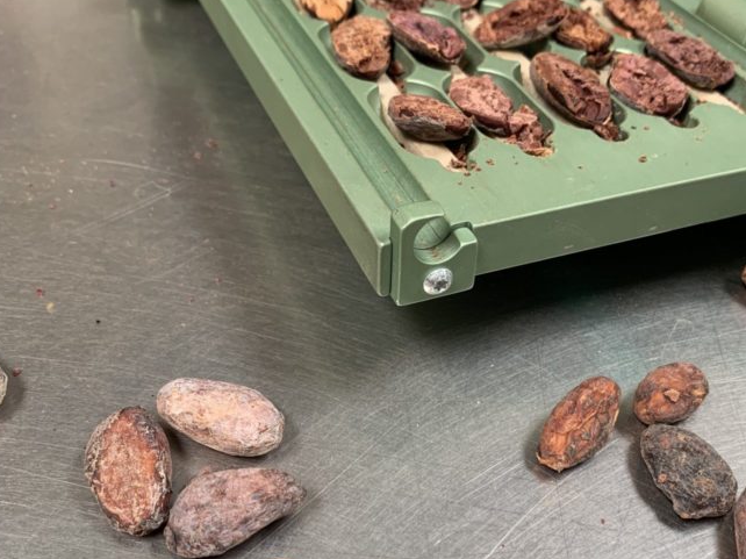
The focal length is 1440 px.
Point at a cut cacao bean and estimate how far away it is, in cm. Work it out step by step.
Location: (574, 93)
Endpoints: (533, 57), (618, 134)
Size in pixels = √((618 − 533)² + (134 − 57)²) = 115 px
True size ≈ 2.0 cm
Depth = focal length × true size ÷ size in pixels = 1440 × 2.0 ÷ 115 = 25.0 cm
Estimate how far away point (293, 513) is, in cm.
22.6
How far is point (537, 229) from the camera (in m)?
0.231
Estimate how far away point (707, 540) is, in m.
0.226
